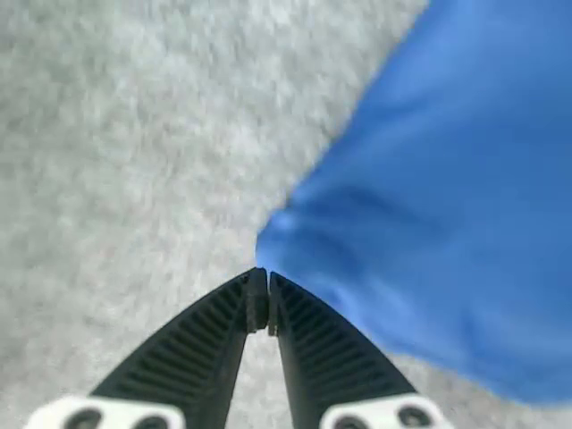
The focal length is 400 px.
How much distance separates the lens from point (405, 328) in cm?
17.7

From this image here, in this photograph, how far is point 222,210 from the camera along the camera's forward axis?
15.4 centimetres

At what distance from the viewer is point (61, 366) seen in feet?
0.679

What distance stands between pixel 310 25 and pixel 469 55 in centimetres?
4.9

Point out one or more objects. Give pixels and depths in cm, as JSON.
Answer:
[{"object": "grey table", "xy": [117, 134], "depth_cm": 14.1}, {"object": "blue shirt", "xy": [447, 206], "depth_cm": 14.9}]

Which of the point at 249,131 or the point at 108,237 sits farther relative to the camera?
the point at 108,237

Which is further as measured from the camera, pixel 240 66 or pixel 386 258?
pixel 386 258

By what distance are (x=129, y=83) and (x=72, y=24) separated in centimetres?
2.3

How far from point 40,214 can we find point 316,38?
125 mm

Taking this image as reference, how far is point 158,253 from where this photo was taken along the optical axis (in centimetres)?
16.6

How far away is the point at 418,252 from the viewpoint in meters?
0.159

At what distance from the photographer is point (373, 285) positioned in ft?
0.546

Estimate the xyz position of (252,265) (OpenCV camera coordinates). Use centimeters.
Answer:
(-1.8, 2.1, 16.8)

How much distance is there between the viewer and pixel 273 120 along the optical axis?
13.6cm

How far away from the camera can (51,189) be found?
153 mm

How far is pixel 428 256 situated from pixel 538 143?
0.181 ft

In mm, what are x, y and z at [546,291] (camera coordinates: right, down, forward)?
(104, 32, 167)

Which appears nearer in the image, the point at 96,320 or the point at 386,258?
the point at 386,258
